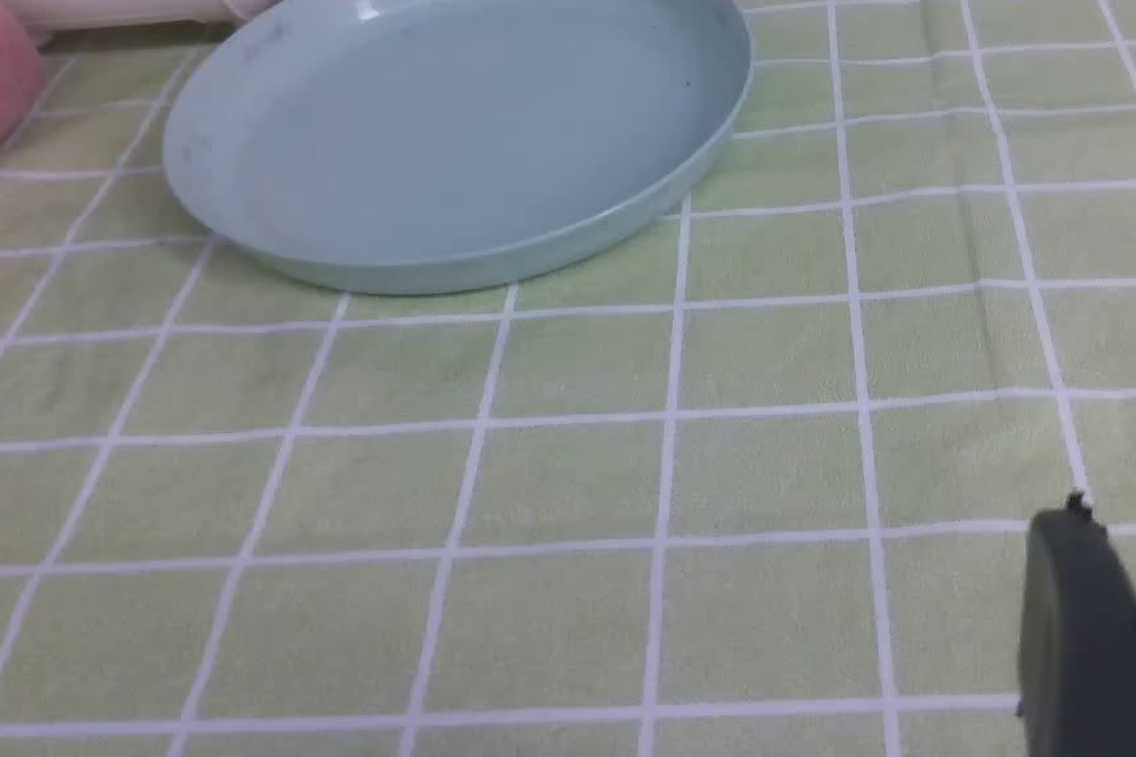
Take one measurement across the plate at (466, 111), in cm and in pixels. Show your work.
Physical span: about 18.2 cm
Opposite edges: (166, 169), (750, 67)
Span in pixels = sqrt((750 - 166)^2 + (169 - 67)^2) = 593 px
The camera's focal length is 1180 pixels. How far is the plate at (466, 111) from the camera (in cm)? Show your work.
Distance = focal length * physical span / span in pixels = 1180 * 18.2 / 593 = 36.2 cm
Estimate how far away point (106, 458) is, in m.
0.300
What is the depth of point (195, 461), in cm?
29.6
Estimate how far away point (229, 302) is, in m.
0.340
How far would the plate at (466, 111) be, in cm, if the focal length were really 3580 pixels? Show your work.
Distance = focal length * physical span / span in pixels = 3580 * 18.2 / 593 = 109.9 cm
